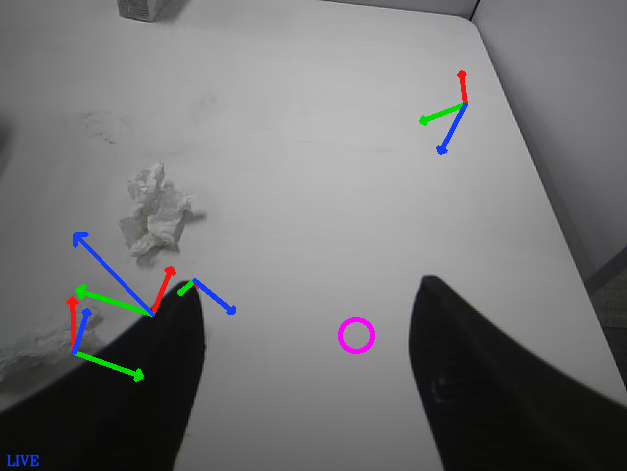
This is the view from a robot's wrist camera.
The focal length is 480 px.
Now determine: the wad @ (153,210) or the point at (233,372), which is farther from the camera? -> The wad @ (153,210).
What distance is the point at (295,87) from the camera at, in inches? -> Around 19.8 inches.
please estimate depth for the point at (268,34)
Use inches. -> Around 21.9 inches.
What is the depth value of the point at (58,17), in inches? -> Around 20.7 inches.
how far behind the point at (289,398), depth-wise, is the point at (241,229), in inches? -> Around 3.0 inches.
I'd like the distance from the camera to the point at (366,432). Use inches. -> Around 11.8 inches.
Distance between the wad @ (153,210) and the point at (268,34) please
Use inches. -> Around 11.2 inches.
